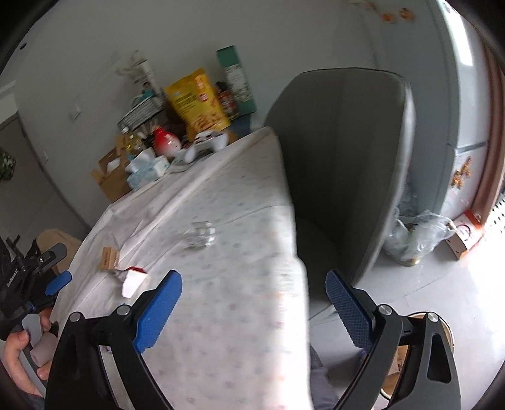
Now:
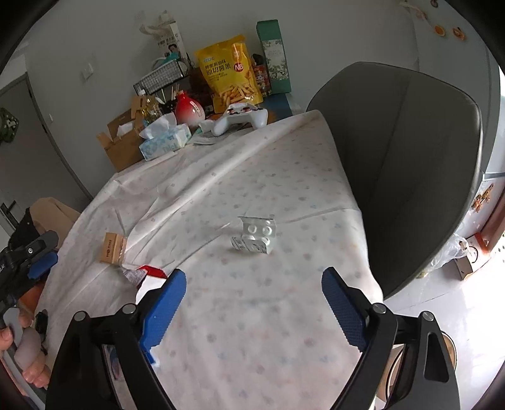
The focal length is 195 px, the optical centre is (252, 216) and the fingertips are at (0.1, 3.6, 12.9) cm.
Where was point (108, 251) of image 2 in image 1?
[105, 261]
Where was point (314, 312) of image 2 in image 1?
[237, 283]
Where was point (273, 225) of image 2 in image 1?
[215, 226]
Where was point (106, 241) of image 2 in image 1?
[103, 254]
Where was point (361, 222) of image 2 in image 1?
[289, 214]
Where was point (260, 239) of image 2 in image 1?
[205, 238]
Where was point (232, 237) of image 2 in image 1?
[187, 239]
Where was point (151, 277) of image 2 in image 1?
[132, 272]
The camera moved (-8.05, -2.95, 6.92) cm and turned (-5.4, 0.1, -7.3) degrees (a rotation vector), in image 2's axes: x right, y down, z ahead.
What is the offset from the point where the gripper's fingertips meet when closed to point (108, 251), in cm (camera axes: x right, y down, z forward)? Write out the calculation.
Match in image 1: (105, 261)
Lens distortion: large, but it mostly cancels out here
Without the rotation = (105, 261) rotated by (5.4, -0.1, 7.3) degrees = (103, 223)
Parallax in y = 223 - 251 = -28 px
Pixels from centre = 223 - 216 = 7 px
Depth = (focal length * move down - pixels from centre * move ahead) / parallax = (195 * (-2.95) - 7 * 6.92) / (-28) = (-575.25 - 48.44) / (-28) = -623.69 / (-28) = 22.3 cm
Right of the camera: about -21.2 cm
Down from the camera: about 5.2 cm
From the fingertips = (right, down, depth) - fingertips = (-21.2, 5.2, 22.3) - (0.1, 3.6, 12.9) = (-21.3, 1.6, 9.4) cm
Between the fingers? no
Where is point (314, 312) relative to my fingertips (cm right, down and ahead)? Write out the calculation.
Match in image 1: (237, 283)
Lens distortion: too large to triangulate
Estimated depth: about 14.9 cm
Right of the camera: about 5.4 cm
Down from the camera: about 8.4 cm
From the fingertips = (right, down, depth) - fingertips = (5.4, 8.4, 14.9) - (0.1, 3.6, 12.9) = (5.3, 4.8, 2.0) cm
Between the fingers? no
